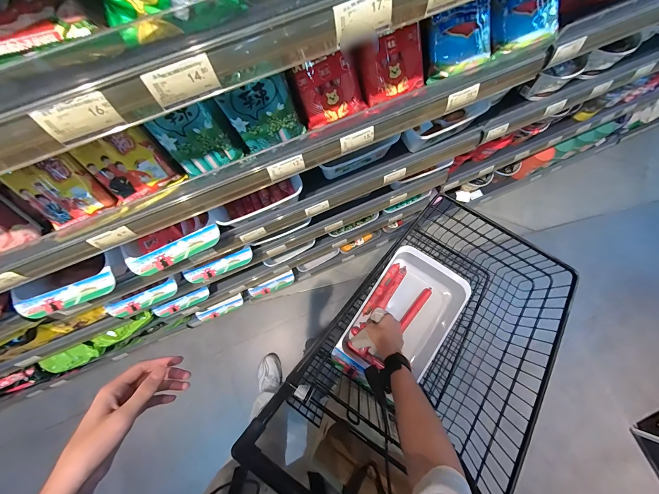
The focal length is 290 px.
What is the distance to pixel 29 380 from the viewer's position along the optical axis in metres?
1.145

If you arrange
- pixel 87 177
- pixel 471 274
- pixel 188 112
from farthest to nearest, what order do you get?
pixel 471 274, pixel 87 177, pixel 188 112

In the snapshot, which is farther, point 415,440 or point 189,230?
point 189,230

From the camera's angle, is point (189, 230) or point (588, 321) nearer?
point (189, 230)

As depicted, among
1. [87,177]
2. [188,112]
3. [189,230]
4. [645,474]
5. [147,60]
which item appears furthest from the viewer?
[645,474]

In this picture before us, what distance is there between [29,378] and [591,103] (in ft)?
7.926

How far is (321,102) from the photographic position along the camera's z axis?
17.99 inches

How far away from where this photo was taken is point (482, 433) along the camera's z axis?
69.5 cm

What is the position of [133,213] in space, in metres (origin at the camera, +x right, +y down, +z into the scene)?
(-0.332, -0.056, 0.484)

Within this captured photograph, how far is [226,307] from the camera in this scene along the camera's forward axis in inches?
51.91

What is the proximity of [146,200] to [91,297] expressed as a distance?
1.180ft

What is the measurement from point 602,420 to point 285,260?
5.828 ft

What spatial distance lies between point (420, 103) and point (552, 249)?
57.43 inches

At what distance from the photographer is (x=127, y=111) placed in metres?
0.294

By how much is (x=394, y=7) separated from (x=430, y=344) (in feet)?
2.389

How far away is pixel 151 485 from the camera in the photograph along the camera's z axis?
1346 mm

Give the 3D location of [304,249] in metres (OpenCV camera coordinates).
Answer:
(-0.096, 0.010, 1.113)

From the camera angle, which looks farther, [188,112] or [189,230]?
[189,230]

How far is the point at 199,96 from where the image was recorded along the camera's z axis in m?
0.310

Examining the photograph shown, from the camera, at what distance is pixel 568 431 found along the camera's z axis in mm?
1299

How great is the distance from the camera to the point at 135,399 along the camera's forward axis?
0.355 metres

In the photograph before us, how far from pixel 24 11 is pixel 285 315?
1.448 meters

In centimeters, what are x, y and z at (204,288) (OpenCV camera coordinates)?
(-47.7, 16.0, 108.8)
